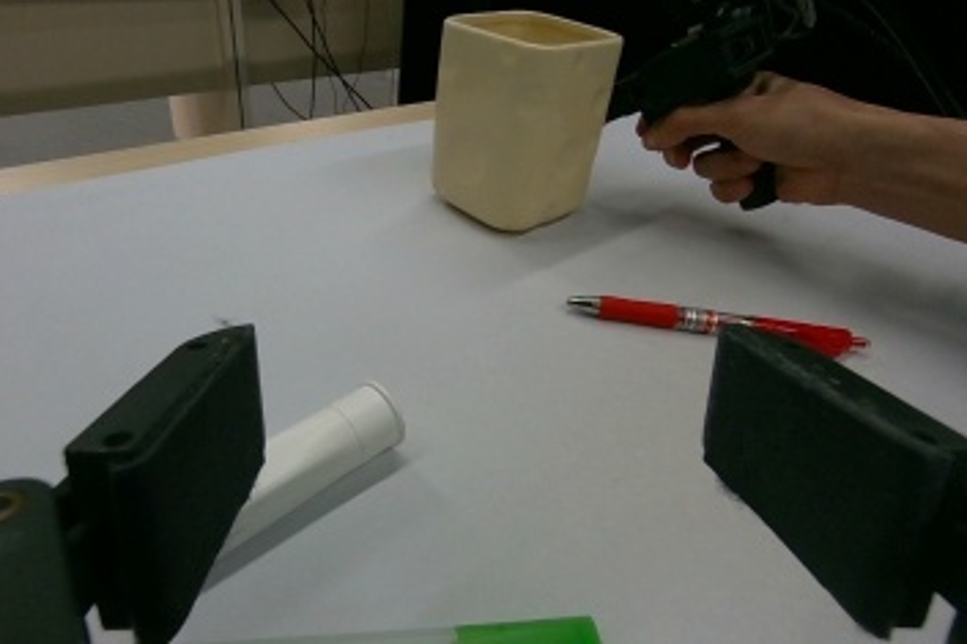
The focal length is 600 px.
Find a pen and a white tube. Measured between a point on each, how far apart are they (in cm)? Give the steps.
Pen: pixel (650, 313), depth ≈ 30.0 cm
White tube: pixel (352, 431), depth ≈ 20.4 cm
Difference across the image ≈ 14.3 cm
Depth difference = 30.0 − 20.4 = 9.6 cm
Total distance = √(difference across the image² + depth difference²) = √(14.3² + 9.6²) = 17.2 cm
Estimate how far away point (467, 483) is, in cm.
21.6
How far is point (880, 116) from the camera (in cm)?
30.6
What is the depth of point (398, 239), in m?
0.357
